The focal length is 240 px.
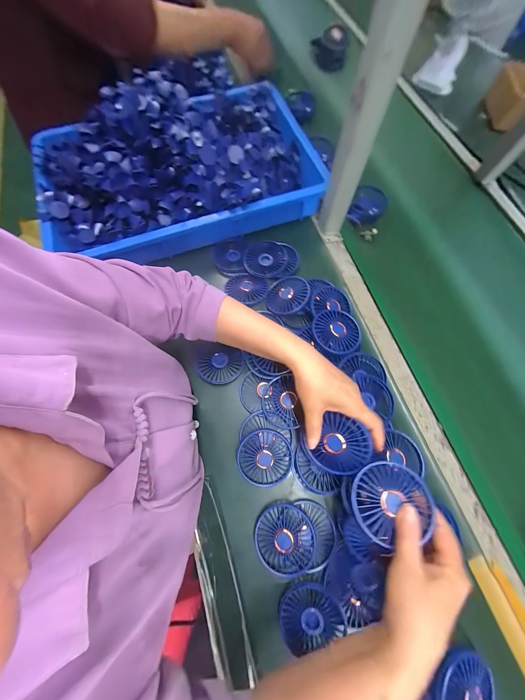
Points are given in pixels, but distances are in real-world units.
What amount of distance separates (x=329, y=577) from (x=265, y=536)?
0.100 metres

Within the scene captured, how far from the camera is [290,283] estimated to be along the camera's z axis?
477 mm

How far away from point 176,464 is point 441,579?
0.953 feet

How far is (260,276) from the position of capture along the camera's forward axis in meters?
0.484

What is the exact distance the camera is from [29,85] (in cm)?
68.9

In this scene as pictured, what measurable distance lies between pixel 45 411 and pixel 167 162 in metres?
0.481

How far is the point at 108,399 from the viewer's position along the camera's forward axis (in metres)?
0.215

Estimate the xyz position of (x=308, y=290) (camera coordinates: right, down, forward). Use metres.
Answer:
(0.087, -0.112, 0.452)

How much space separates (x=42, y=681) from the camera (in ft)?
0.426

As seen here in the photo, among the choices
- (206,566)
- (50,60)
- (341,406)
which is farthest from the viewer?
(50,60)

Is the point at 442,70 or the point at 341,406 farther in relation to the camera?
the point at 442,70

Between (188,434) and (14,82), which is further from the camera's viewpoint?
(14,82)

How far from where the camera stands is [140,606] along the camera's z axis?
0.195m

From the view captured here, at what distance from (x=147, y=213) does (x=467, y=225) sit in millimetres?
886

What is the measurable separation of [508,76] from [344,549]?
3.979 ft

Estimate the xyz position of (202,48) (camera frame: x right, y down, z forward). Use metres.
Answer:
(-0.146, -0.734, 0.583)

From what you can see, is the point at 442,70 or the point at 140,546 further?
the point at 442,70

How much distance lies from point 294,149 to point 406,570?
71.2 centimetres

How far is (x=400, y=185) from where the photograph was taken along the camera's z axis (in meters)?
0.643

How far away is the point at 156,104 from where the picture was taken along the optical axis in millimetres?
461

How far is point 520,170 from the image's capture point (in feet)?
1.838

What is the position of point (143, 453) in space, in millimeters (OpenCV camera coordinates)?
(-116, 101, 234)

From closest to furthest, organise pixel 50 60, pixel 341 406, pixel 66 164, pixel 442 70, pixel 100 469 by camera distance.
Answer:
pixel 100 469, pixel 341 406, pixel 66 164, pixel 50 60, pixel 442 70
